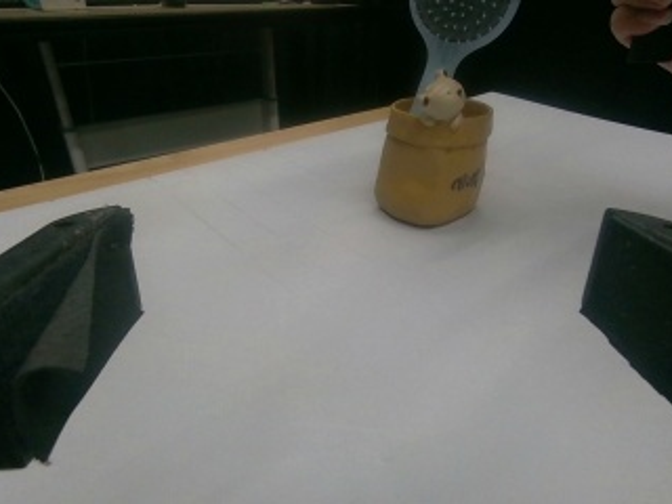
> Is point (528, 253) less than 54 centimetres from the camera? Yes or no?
yes
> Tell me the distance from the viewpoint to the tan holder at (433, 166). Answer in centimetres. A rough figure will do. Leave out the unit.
31
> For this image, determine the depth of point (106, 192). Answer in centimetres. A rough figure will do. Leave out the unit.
38
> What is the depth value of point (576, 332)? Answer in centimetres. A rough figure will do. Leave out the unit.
24
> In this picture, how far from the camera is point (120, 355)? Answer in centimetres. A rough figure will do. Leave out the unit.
22
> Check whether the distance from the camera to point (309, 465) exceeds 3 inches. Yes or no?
yes
